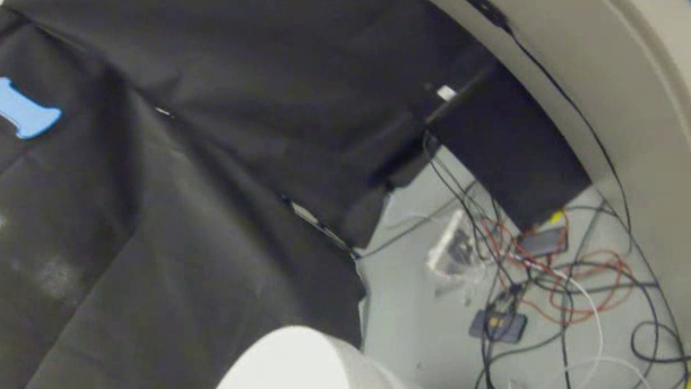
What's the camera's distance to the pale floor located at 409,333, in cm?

74.5

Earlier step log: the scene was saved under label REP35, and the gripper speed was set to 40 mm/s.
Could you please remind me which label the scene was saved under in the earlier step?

The scene was saved under the label REP35.

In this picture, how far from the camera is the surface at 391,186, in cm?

130.9

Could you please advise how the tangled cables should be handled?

Untangle gently, without yanking.

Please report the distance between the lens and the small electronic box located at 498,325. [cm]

56.5

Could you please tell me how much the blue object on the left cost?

I'm sorry, but I can't tell its price from the photo.

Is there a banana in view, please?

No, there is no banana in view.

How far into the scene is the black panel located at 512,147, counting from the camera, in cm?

60.9

